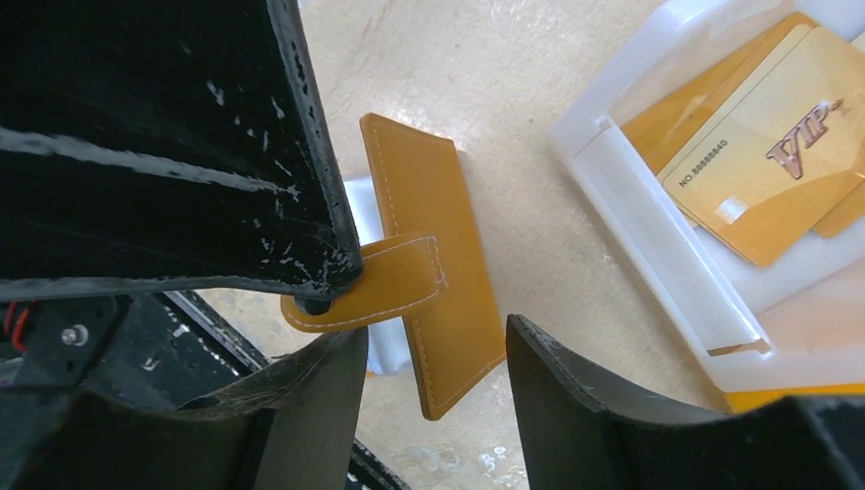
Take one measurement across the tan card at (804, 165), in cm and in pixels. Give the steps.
Actual size ≈ 5.5 cm
Edge pixels: (743, 99), (838, 202)
Size in the image = √((838 - 743)² + (202 - 99)²) = 140 px
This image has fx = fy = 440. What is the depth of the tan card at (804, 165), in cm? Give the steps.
Distance = focal length × actual size / size in the image = 440 × 5.5 / 140 = 17.3 cm
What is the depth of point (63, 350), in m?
0.274
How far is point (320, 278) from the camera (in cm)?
9.7
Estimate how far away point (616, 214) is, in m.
0.169
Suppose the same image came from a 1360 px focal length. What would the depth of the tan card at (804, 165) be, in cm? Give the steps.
Distance = focal length × actual size / size in the image = 1360 × 5.5 / 140 = 53.4 cm
